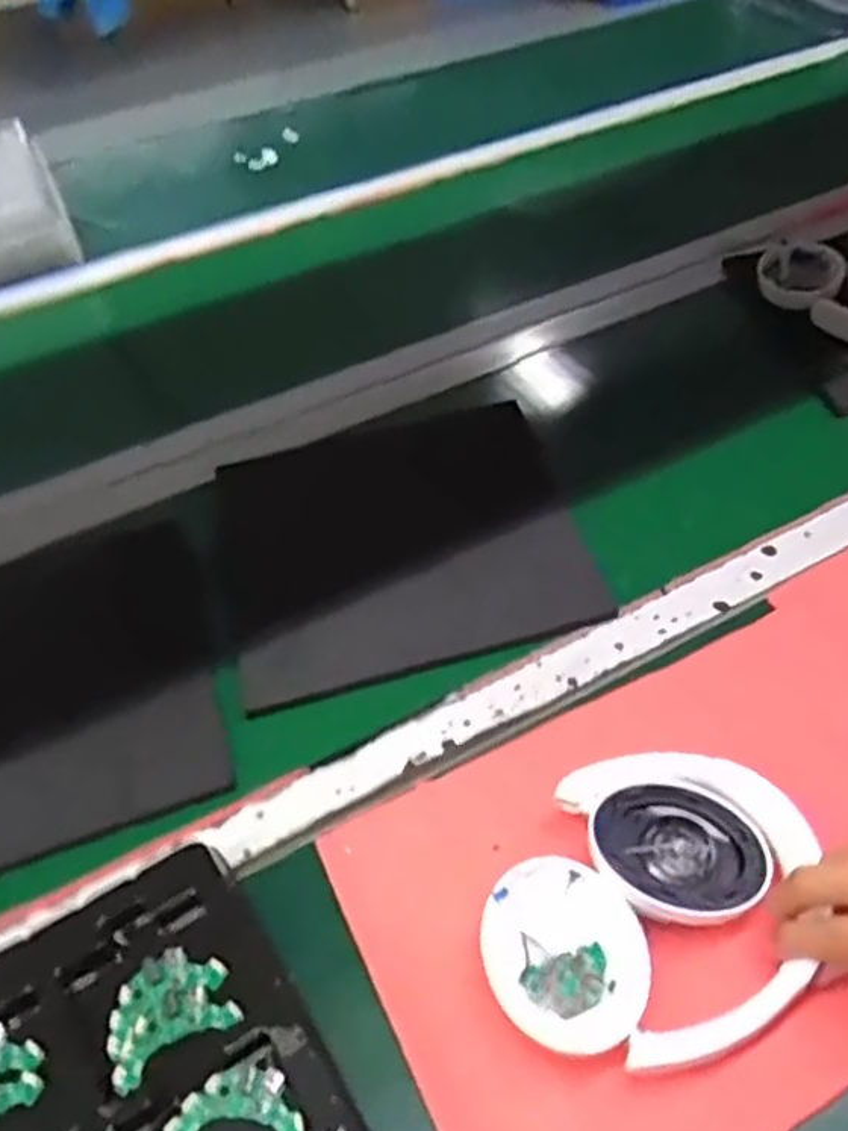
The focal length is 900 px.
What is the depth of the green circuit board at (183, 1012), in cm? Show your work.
Edges: (106, 1052), (228, 973)
True size ≈ 7.4 cm
Apparent size = √((228 − 106)² + (1052 − 973)²) = 145 px
Depth = focal length × true size ÷ apparent size = 900 × 7.4 ÷ 145 = 45.9 cm
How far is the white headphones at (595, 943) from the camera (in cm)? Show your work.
Edges: (483, 962), (819, 965)
True size ≈ 17.5 cm
Apparent size = √((819 − 483)² + (965 − 962)²) = 336 px
Depth = focal length × true size ÷ apparent size = 900 × 17.5 ÷ 336 = 46.9 cm
